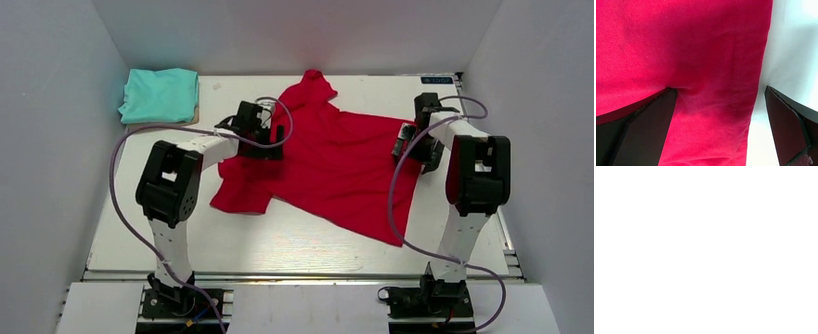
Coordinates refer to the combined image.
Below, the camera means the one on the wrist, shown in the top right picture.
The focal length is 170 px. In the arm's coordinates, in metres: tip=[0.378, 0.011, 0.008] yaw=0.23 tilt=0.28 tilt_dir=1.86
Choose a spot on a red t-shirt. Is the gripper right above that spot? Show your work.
Red t-shirt: at (677, 31)
Where the gripper would land: (720, 90)
Offset right in the picture: about -0.028 m
Offset up in the picture: about 0.057 m
Picture right, in the arm's axes = (cos(yaw), sin(yaw)) = (cos(0.23), sin(0.23)) = (0.974, 0.228)
Picture up, in the arm's axes = (-sin(yaw), cos(yaw)) = (-0.228, 0.974)
Move = offset right * picture right + offset up * picture up = -0.028 * (0.974, 0.228) + 0.057 * (-0.228, 0.974) = (-0.040, 0.049) m
Target = tip + move = (0.378, 0.011) + (-0.040, 0.049) = (0.338, 0.060) m
Length of the move = sqrt((-0.040)^2 + 0.049^2) = 0.063 m
Lined up (within 0.02 m)? 0.063 >= 0.02, so no
